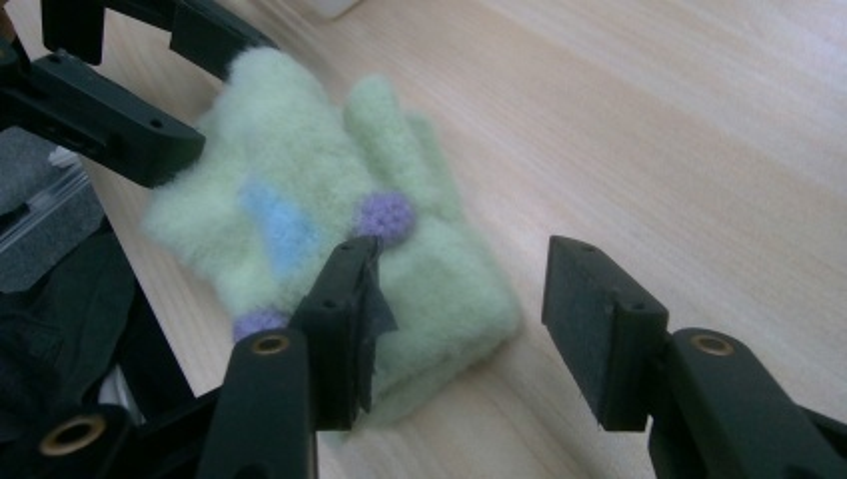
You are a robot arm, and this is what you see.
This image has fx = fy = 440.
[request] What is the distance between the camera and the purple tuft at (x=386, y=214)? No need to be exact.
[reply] In this image, the depth of the purple tuft at (x=386, y=214) is roughly 4 inches.
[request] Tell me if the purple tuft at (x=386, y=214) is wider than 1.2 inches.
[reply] No.
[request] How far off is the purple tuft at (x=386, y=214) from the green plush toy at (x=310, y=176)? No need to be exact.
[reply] The distance of the green plush toy at (x=310, y=176) from the purple tuft at (x=386, y=214) is about 1 inch.
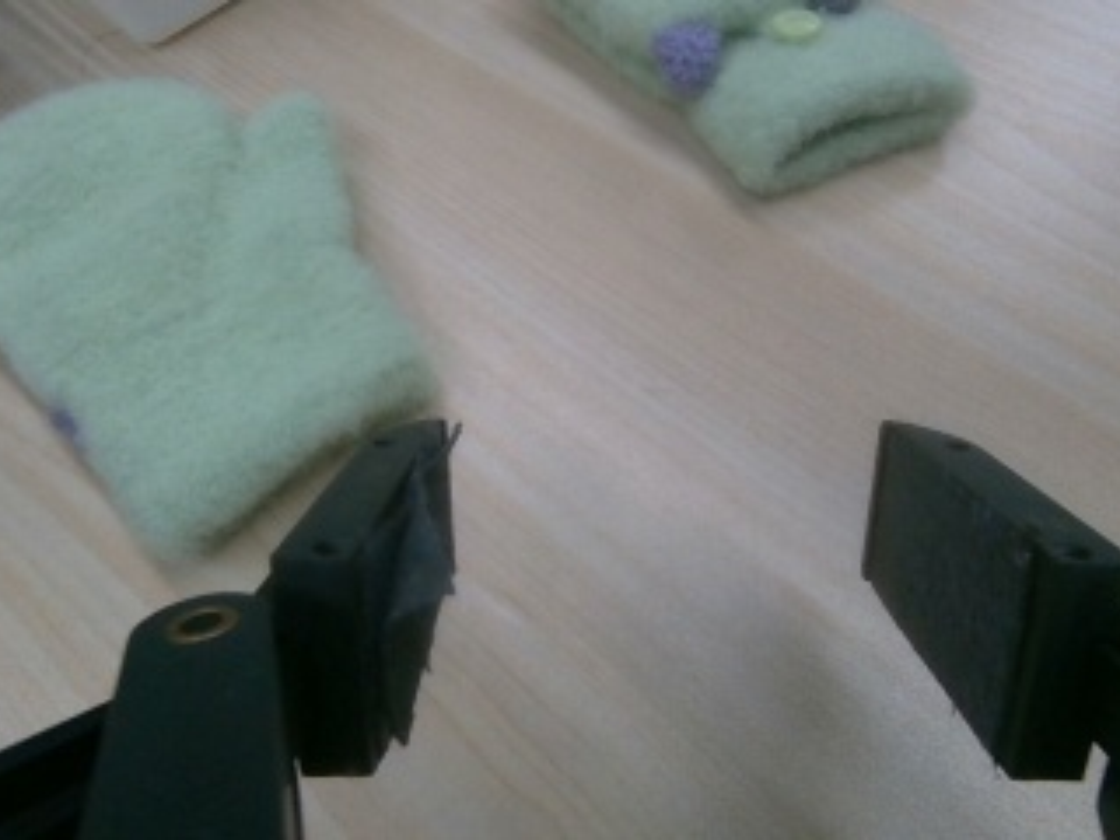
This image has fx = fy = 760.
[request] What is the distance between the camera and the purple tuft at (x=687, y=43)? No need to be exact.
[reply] In this image, the depth of the purple tuft at (x=687, y=43) is roughly 7 inches.
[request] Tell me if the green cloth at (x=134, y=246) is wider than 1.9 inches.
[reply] Yes.
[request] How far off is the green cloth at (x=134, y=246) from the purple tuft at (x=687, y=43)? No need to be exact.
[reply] The distance of the purple tuft at (x=687, y=43) from the green cloth at (x=134, y=246) is about 5 inches.
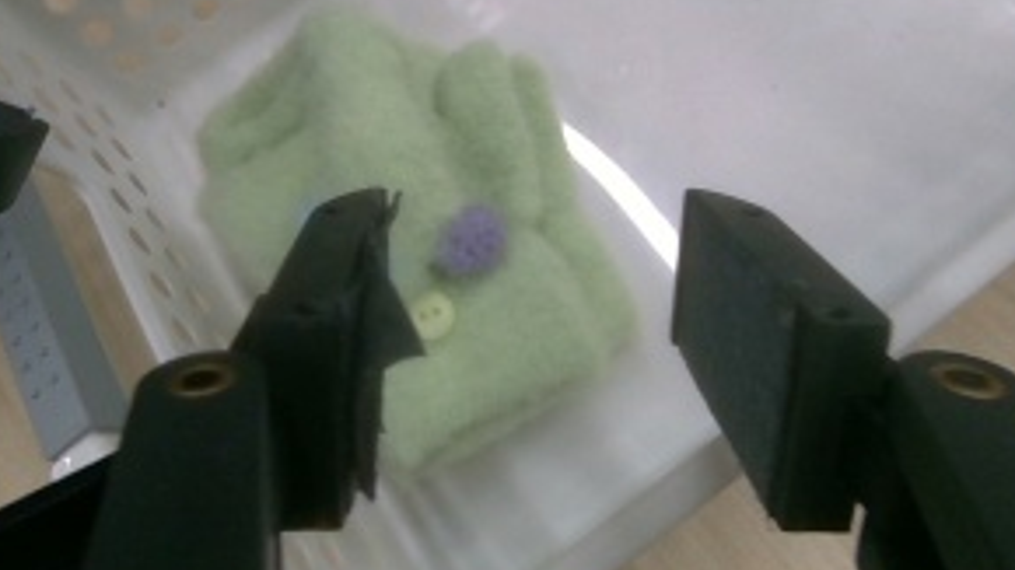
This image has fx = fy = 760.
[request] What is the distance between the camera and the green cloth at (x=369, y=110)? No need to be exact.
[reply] In this image, the depth of the green cloth at (x=369, y=110) is roughly 7 inches.
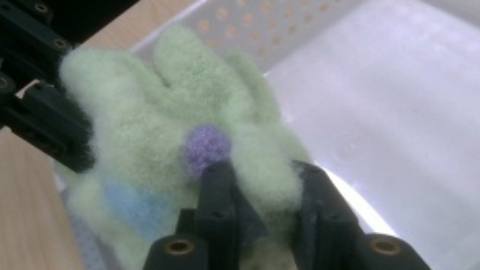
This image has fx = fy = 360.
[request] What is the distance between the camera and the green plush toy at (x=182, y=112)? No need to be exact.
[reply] In this image, the depth of the green plush toy at (x=182, y=112) is roughly 4 inches.
